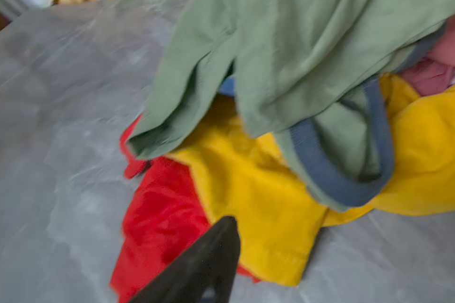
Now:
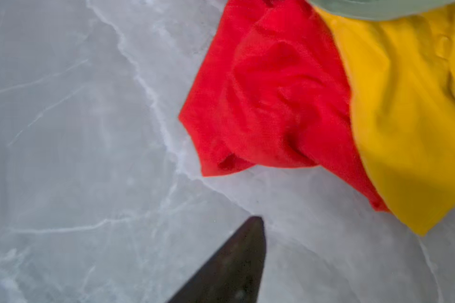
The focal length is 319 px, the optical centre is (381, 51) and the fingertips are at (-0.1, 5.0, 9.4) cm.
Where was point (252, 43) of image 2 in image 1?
[134, 203]
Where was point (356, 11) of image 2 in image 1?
[170, 147]
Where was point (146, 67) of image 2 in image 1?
[89, 260]
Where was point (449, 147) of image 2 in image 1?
[283, 204]
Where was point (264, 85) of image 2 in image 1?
[148, 227]
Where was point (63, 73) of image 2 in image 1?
[33, 293]
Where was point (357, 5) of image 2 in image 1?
[172, 144]
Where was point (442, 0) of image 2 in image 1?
[200, 116]
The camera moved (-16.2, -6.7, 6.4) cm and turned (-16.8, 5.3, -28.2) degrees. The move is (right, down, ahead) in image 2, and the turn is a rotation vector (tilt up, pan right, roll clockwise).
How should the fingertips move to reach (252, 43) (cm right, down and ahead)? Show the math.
Match in image 1: (134, 203)
Lens distortion: small
Without the rotation = (134, 203) rotated by (16.8, -5.3, 28.2) degrees = (72, -32)
Shift in x = 72 - 252 = -180 px
Pixels from centre = 72 - 381 = -309 px
Depth = (focal length × move right - pixels from centre × move ahead) / shift = (319 × (-16.2) - (-309) × 6.4) / (-180) = (-5167.8 - (-1977.6)) / (-180) = -3190.2 / (-180) = 17.7 cm
Right of the camera = (x - centre x) × depth / focal length = (252 - 381) × 17.7 / 319 = -7.2 cm
Down from the camera = (y - centre y) × depth / focal length = (43 - 51) × 17.7 / 319 = -0.4 cm
Offset = (right, down, depth) - fingertips = (-7.2, -0.4, 17.7) - (-0.1, 5.0, 9.4) = (-7.1, -5.4, 8.3) cm
Would closing now pinch that exact spot? no
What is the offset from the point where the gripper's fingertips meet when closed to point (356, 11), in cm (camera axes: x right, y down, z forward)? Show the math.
Match in image 1: (170, 147)
Lens distortion: small
Without the rotation = (170, 147) rotated by (16.8, -5.3, 28.2) degrees = (126, -68)
Shift in x = 126 - 356 = -230 px
Pixels from centre = 126 - 381 = -255 px
Depth = (focal length × move right - pixels from centre × move ahead) / shift = (319 × (-16.2) - (-255) × 6.4) / (-230) = (-5167.8 - (-1632)) / (-230) = -3535.8 / (-230) = 15.4 cm
Right of the camera = (x - centre x) × depth / focal length = (356 - 381) × 15.4 / 319 = -1.2 cm
Down from the camera = (y - centre y) × depth / focal length = (11 - 51) × 15.4 / 319 = -1.9 cm
Offset = (right, down, depth) - fingertips = (-1.2, -1.9, 15.4) - (-0.1, 5.0, 9.4) = (-1.1, -6.9, 6.0) cm
Would closing now pinch that exact spot? no
